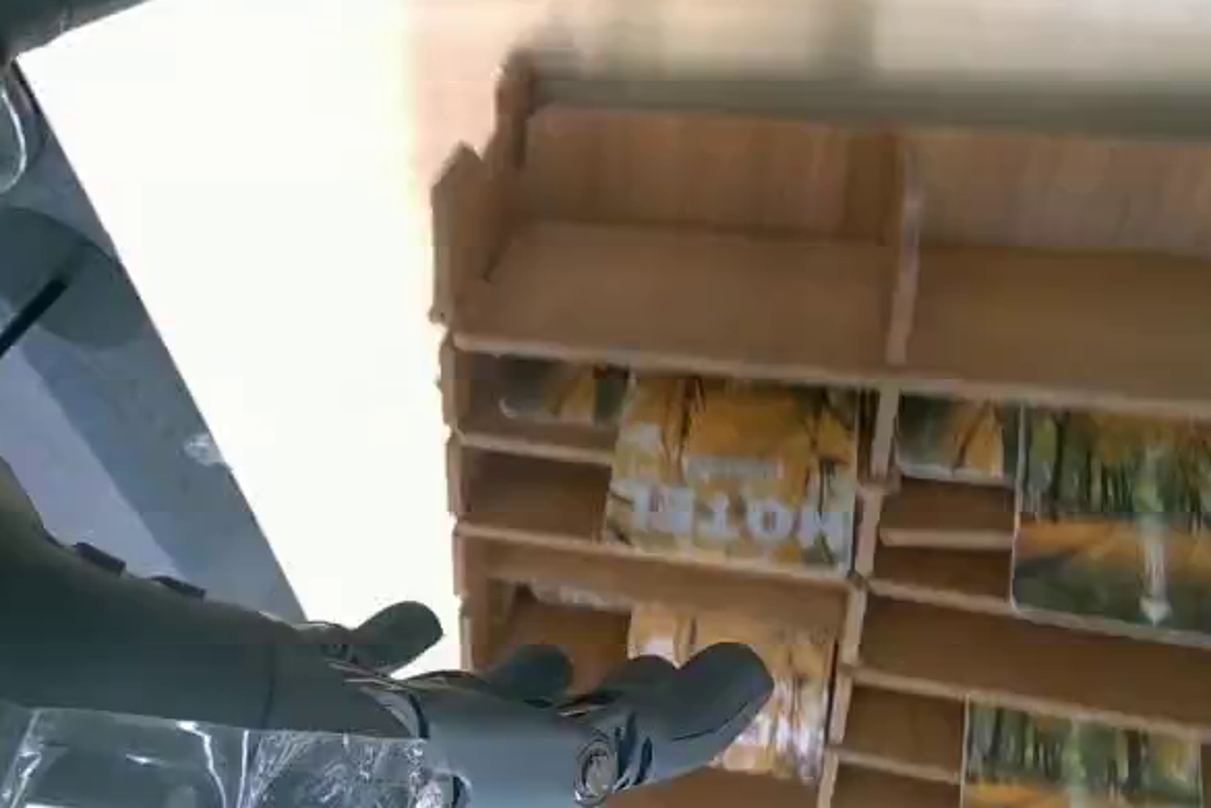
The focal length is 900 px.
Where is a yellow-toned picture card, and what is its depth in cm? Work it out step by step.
Position in the image: (735, 475)
Edge pixels: (610, 462), (856, 484)
Apparent size = sqrt((856 - 610)^2 + (484 - 462)^2) = 247 px
Actual size ≈ 5.5 cm
Depth = focal length * actual size / apparent size = 900 * 5.5 / 247 = 20.0 cm
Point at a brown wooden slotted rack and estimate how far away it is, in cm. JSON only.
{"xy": [1129, 187], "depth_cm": 20.1}
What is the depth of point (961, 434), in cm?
20.4
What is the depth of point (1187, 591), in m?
0.18
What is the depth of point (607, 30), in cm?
22.2
